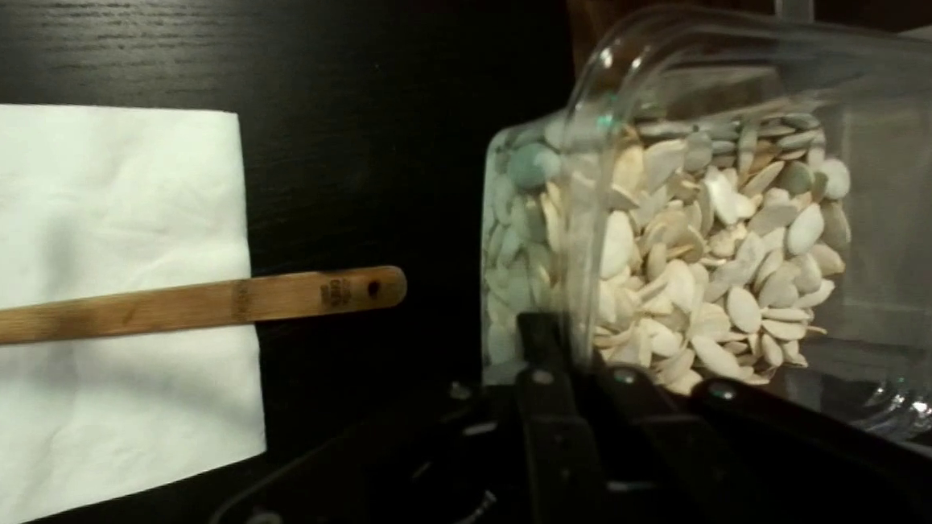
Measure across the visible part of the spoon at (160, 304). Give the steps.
Real span ~ 1.9 cm
Endpoints: (159, 289), (164, 332)
Span in the image = sqrt((164 - 159)**2 + (332 - 289)**2) = 43 px
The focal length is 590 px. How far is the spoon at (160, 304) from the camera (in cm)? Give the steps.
Depth = focal length * real span / span in the image = 590 * 1.9 / 43 = 26.1 cm
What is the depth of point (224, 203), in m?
0.270
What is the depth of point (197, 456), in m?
0.273
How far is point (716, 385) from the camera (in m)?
0.122
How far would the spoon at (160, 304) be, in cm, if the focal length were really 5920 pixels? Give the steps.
Depth = focal length * real span / span in the image = 5920 * 1.9 / 43 = 261.6 cm
